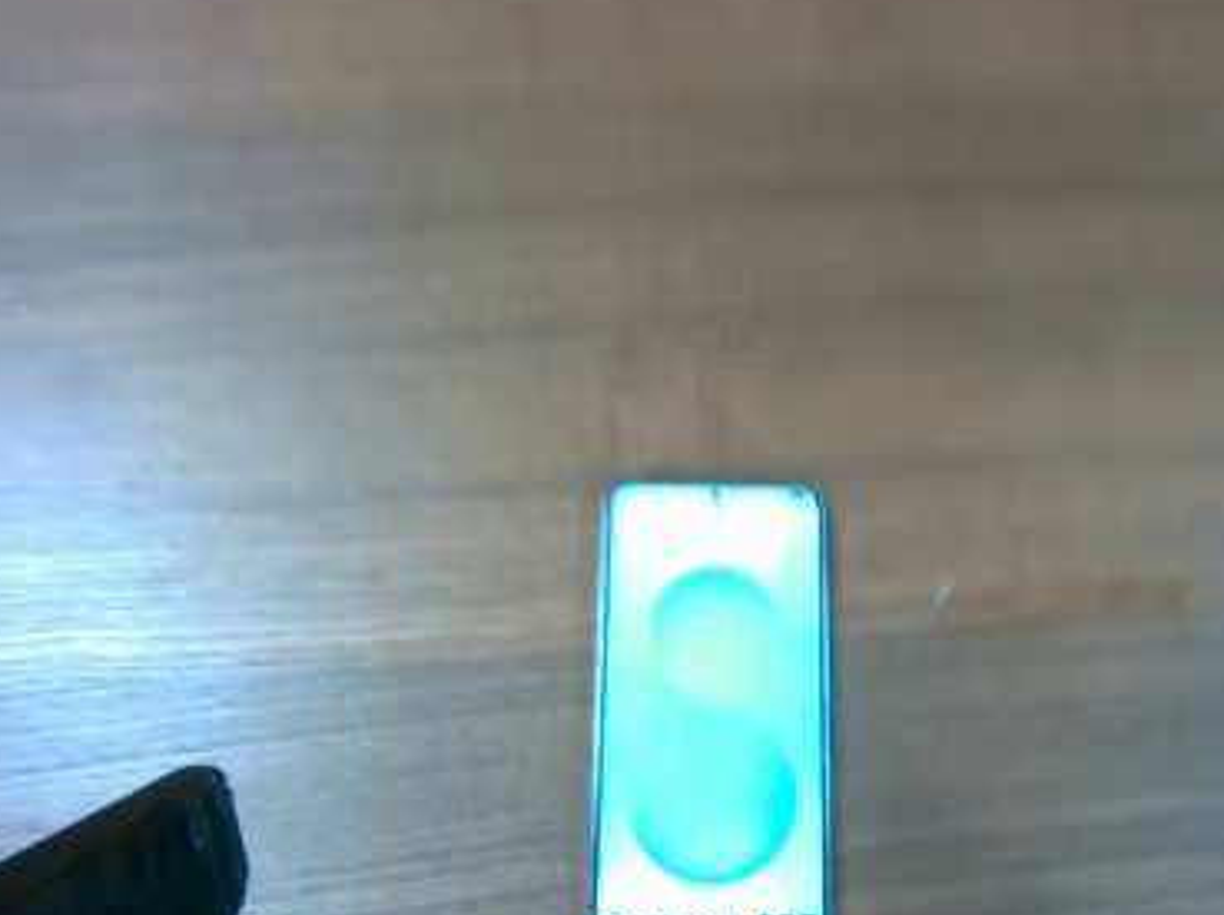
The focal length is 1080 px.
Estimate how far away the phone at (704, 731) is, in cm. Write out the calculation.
Physical size ≈ 7.2 cm
Edge pixels: (595, 731), (830, 731)
Apparent size = 830 - 595 = 235 px
Distance from the camera = focal length * physical size / apparent size = 1080 * 7.2 / 235 = 33.1 cm
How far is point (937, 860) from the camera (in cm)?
33.2
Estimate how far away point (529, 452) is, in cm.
35.0
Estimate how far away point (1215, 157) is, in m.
0.413
